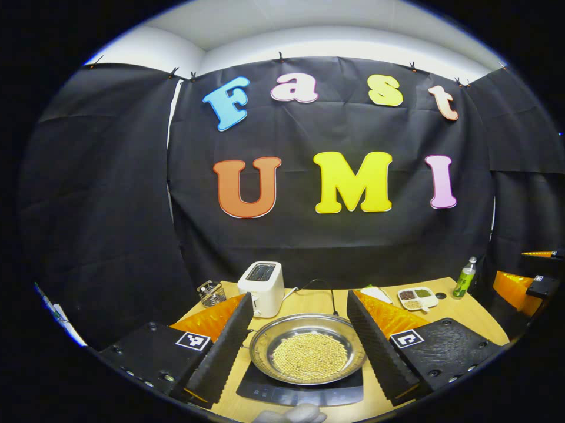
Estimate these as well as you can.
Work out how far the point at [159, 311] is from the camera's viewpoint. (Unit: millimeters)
633 mm

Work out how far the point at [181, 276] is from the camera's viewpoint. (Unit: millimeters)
816 mm

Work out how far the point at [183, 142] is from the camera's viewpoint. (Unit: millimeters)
793 mm

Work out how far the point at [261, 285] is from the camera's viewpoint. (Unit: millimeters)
521 mm

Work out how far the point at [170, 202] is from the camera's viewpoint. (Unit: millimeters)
817 mm

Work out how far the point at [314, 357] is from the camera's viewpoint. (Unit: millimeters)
300 mm

